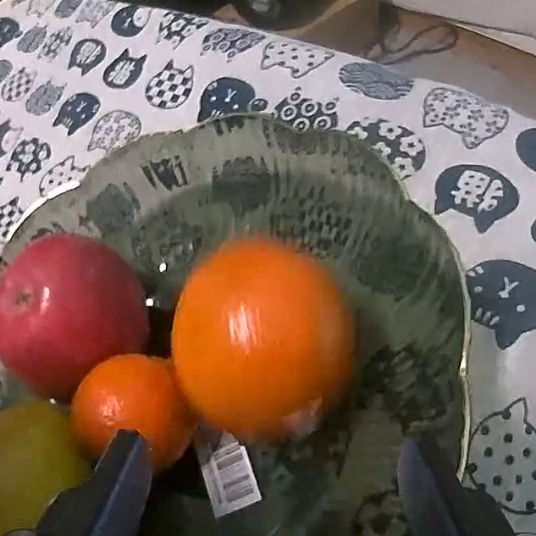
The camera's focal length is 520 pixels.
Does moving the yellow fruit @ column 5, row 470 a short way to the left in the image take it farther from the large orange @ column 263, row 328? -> yes
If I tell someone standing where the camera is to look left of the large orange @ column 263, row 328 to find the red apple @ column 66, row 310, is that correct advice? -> yes
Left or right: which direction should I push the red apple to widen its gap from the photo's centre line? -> left
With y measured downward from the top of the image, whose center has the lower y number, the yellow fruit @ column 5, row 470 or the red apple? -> the red apple
